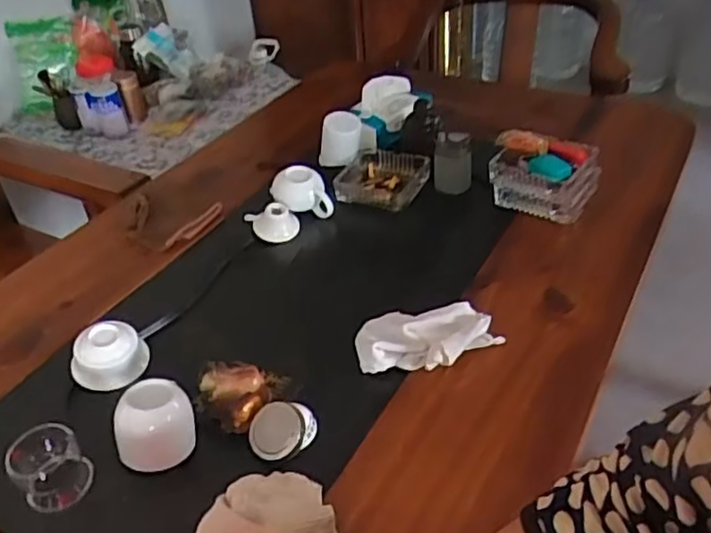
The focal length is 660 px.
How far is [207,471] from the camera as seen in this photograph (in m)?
0.656

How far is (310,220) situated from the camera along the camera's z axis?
979 mm

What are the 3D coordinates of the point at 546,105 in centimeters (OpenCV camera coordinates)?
(37.8, -31.7, 130.6)

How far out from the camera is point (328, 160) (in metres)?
1.100

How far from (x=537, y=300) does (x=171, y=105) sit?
122.5 centimetres

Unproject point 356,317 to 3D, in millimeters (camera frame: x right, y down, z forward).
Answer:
(1, 70, 913)

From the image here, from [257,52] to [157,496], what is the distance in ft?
5.894

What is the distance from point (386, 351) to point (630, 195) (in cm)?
48.5

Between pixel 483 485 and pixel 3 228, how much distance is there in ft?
4.577

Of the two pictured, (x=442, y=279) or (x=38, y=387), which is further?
(x=442, y=279)

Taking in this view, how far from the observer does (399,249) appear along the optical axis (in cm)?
96.1

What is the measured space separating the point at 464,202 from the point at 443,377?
1.202ft

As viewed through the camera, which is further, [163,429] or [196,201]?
[196,201]

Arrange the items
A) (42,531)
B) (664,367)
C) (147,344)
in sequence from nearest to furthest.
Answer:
(42,531), (147,344), (664,367)

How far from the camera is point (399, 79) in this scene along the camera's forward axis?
1153 millimetres

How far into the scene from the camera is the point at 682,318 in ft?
6.348

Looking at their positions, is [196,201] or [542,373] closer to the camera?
[542,373]

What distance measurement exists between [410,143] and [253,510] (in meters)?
0.664

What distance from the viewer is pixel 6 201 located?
1561 millimetres

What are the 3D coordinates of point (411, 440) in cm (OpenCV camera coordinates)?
(5.6, 17.2, 65.3)

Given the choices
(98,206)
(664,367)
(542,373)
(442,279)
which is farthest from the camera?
(664,367)

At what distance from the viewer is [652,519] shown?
0.363 meters

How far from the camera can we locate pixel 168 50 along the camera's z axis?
1715 mm
